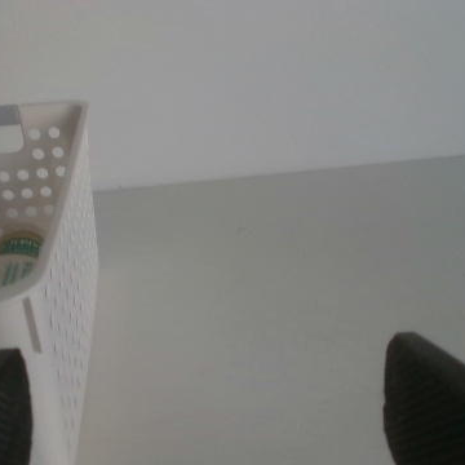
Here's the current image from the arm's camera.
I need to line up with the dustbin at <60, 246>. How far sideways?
Left 6.9 centimetres.

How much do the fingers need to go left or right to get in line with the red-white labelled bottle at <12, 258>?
Left 13.8 centimetres.

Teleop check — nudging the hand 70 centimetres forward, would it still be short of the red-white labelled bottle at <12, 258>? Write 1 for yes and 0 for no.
0

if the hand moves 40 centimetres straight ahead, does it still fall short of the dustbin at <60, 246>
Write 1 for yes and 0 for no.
0

